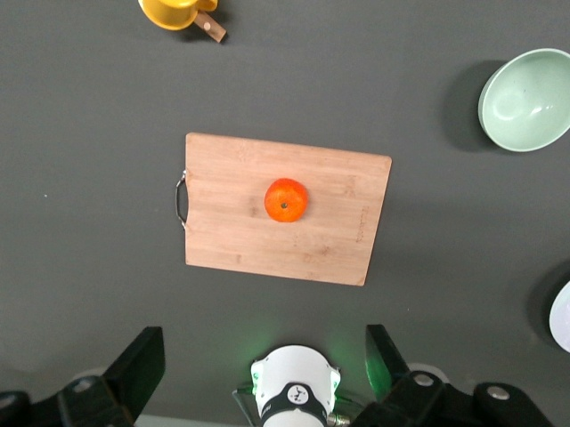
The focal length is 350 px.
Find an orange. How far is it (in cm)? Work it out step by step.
Position in the image: (286, 196)
Edges: (264, 200), (307, 200)
Apparent span = 307 - 264 = 43 px
True span ≈ 6.5 cm
Distance from the camera = focal length × true span / apparent span = 350 × 6.5 / 43 = 52.9 cm
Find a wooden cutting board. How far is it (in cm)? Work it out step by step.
Position in the image: (325, 246)
Edges: (187, 198), (377, 221)
Apparent span = √((377 - 187)² + (221 - 198)²) = 191 px
True span ≈ 32.5 cm
Distance from the camera = focal length × true span / apparent span = 350 × 32.5 / 191 = 59.6 cm
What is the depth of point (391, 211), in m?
0.592
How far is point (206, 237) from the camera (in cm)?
61.1
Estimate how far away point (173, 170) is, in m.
0.582
